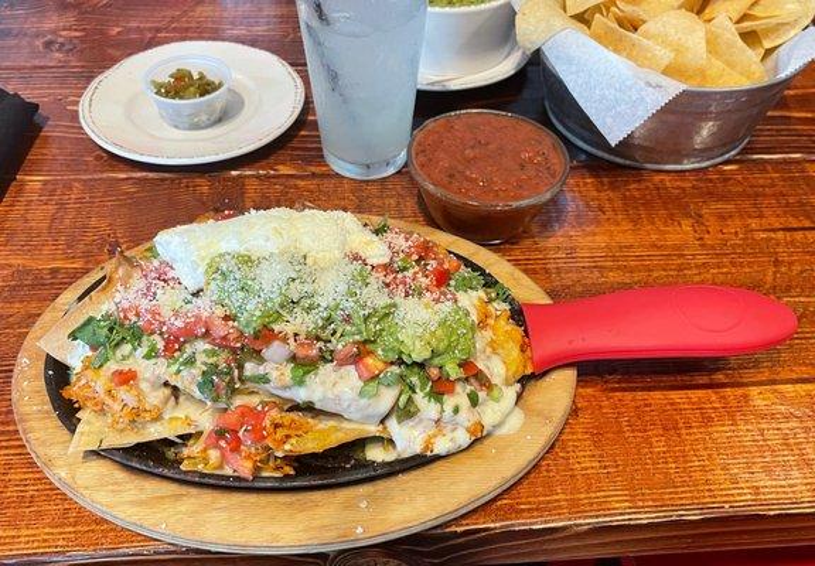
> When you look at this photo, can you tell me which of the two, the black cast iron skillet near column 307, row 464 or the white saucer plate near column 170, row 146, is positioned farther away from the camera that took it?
The white saucer plate is deeper.
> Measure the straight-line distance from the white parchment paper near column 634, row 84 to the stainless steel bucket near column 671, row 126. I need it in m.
0.057 metres
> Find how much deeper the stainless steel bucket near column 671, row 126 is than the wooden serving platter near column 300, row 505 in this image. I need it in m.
About 0.206 metres.
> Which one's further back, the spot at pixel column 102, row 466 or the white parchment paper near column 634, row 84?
The white parchment paper near column 634, row 84 is more distant.
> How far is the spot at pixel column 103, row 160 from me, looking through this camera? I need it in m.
It's 0.850 metres away.
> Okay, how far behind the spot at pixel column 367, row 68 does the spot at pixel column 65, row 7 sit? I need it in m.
Around 0.245 metres deeper.
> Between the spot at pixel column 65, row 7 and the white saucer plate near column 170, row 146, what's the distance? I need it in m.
I get 0.264 metres.
